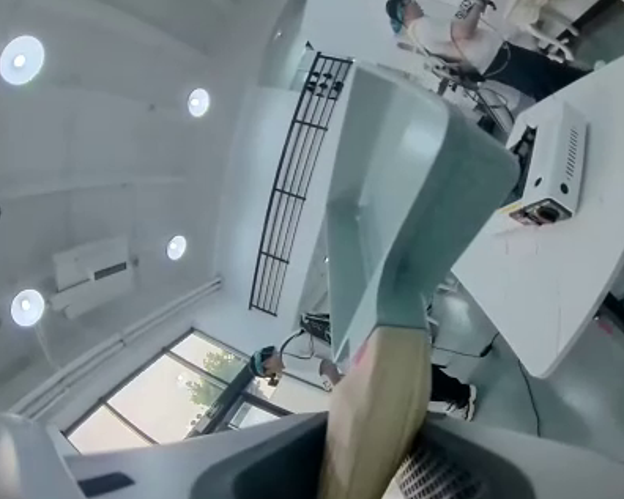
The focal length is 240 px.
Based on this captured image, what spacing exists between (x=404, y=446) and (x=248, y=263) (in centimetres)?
601.6

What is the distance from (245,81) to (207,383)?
6135 millimetres

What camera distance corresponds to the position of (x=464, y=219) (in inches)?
3.06

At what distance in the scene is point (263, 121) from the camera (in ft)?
16.160

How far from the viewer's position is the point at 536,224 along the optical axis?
1.275 ft

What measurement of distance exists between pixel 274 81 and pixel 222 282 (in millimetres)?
4881

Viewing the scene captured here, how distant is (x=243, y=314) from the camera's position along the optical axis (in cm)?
590.7

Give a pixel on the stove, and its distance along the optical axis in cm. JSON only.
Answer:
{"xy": [552, 173], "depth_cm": 29.9}

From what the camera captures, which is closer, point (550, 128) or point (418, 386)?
point (418, 386)

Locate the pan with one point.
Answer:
[401, 200]

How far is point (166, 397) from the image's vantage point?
3534 millimetres

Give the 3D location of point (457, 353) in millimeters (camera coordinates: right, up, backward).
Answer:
(1330, -945, -1776)

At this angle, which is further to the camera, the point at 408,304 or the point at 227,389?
the point at 227,389

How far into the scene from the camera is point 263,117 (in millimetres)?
4908

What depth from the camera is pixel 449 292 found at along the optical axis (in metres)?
2.545

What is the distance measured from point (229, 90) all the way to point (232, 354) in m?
5.522

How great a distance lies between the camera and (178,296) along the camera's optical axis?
17.537 ft

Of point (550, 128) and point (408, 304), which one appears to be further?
point (550, 128)

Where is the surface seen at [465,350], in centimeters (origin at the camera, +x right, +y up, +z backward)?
(134.2, -87.3, -168.0)
